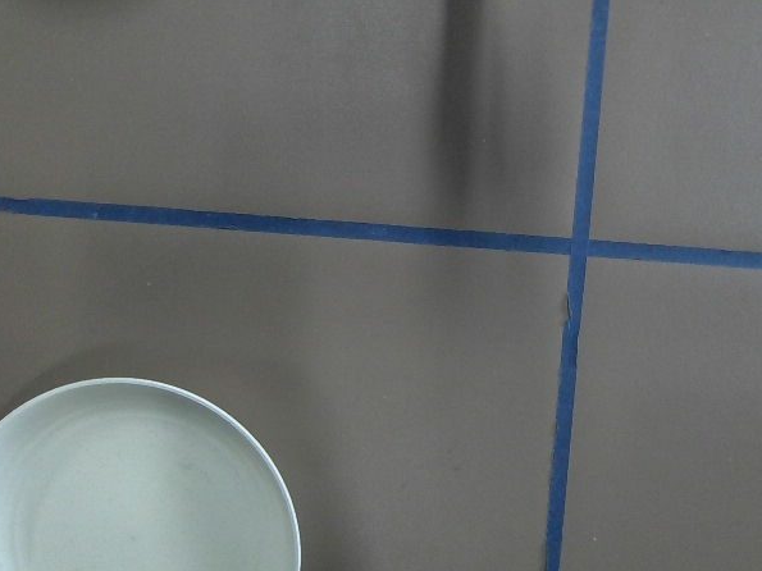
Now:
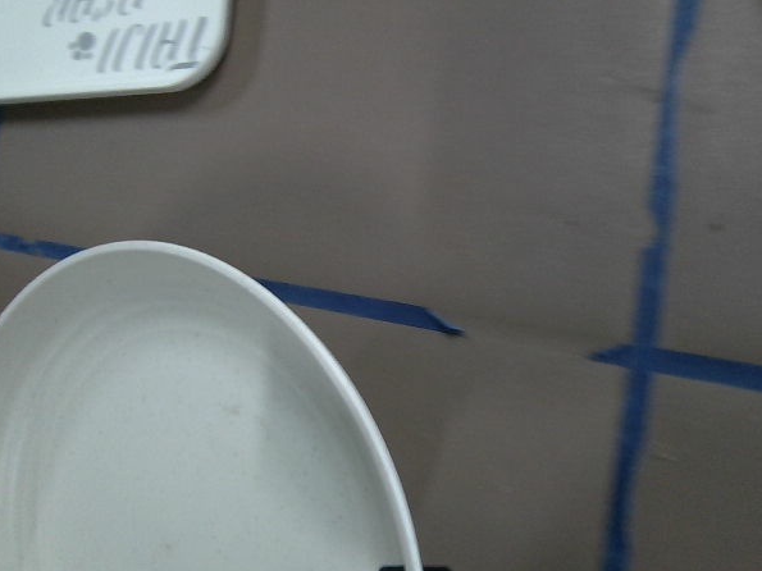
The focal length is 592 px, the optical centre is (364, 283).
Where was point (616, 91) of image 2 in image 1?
out of view
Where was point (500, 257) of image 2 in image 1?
out of view
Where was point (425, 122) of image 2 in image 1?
out of view
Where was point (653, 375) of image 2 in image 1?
out of view
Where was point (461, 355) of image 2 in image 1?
out of view
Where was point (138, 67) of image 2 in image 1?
out of view
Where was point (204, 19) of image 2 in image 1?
out of view
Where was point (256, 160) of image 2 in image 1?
out of view
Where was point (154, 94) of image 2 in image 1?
out of view
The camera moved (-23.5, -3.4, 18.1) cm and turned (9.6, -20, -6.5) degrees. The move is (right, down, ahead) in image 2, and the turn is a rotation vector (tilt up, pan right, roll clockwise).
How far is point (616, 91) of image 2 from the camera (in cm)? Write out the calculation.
Same point in image 1: out of view, so can't triangulate
Depth by eye ~ 25.7 cm
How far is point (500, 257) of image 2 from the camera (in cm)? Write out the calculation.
Same point in image 1: out of view, so can't triangulate
Depth by eye ~ 26.5 cm
